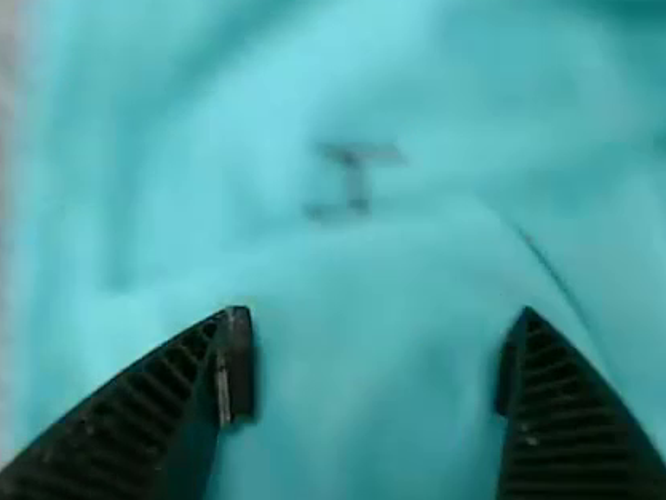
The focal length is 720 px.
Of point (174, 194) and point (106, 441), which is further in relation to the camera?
point (174, 194)

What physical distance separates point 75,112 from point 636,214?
0.366ft

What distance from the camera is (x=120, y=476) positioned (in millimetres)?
91

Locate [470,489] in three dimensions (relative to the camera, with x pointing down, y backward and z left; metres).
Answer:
(0.045, -0.144, -0.026)

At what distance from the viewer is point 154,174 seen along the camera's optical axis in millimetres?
141

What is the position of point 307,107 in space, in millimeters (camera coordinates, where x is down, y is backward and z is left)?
(-28, -143, 5)

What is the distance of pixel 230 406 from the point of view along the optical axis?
125 millimetres

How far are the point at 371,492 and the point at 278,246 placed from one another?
0.164 feet

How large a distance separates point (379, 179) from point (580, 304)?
0.046 meters

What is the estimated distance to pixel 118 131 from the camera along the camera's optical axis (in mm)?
138

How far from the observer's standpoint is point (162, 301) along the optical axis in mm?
141

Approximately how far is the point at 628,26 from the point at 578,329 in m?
0.062

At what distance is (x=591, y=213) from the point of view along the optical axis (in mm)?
149

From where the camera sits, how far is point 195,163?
14.2cm

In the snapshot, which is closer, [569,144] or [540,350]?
[540,350]

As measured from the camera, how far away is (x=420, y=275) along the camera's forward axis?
145mm

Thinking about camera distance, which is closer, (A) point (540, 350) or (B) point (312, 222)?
(A) point (540, 350)

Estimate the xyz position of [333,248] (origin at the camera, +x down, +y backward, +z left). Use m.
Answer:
(0.000, -0.144, 0.000)

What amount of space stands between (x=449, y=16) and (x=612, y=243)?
5.5cm

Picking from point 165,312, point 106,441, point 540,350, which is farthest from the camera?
point 165,312

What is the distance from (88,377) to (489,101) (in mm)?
96

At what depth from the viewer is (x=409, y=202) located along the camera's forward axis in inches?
5.75

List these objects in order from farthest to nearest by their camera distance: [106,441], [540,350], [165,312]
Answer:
1. [165,312]
2. [540,350]
3. [106,441]
